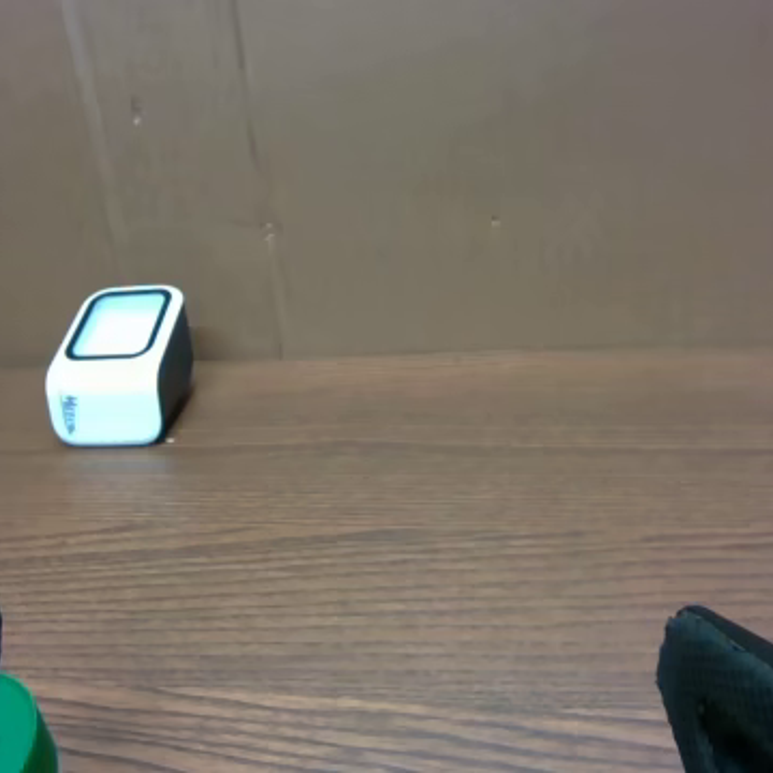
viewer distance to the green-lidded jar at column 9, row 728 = 21 centimeters
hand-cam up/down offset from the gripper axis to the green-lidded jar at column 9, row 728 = Down: 11 centimeters
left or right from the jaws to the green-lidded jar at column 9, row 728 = Left
